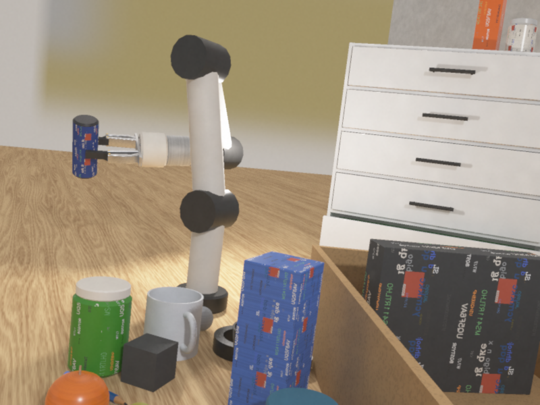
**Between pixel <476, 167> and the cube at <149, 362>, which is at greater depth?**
Pixel <476, 167>.

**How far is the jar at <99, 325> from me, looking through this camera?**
73.8 centimetres.

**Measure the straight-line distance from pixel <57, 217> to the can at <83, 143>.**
74.9 centimetres.

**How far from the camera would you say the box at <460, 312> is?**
81.9 centimetres.

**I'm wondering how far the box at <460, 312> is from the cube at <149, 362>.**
44.7 centimetres.

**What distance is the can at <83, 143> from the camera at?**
118.3 centimetres.

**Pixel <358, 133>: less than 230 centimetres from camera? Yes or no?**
Yes.

